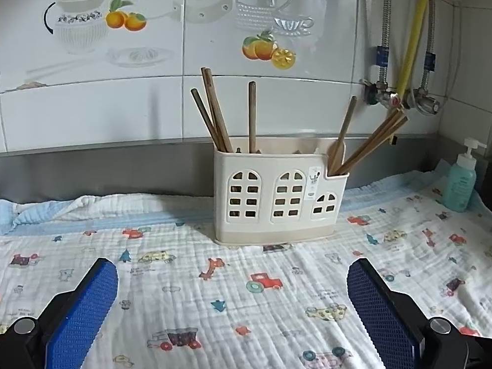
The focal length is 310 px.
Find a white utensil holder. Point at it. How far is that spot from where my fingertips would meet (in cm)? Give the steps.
Where the fingertips would meet: at (231, 256), depth ≈ 13.1 cm
White utensil holder: at (277, 195), depth ≈ 41.1 cm
Ahead = object depth − fingertip depth = 41.1 − 13.1 = 28.0 cm
Right of the fingertips ≈ 6.1 cm
Down from the fingertips ≈ -1.0 cm
Total distance = √(ahead² + right² + down²) = √(28.0² + 6.1² + (-1.0)²) = 28.7 cm
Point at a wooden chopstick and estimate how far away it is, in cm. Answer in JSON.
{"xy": [216, 139], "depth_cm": 37.4}
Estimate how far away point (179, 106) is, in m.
0.499
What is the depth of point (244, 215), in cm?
42.2
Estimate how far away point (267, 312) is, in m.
0.324
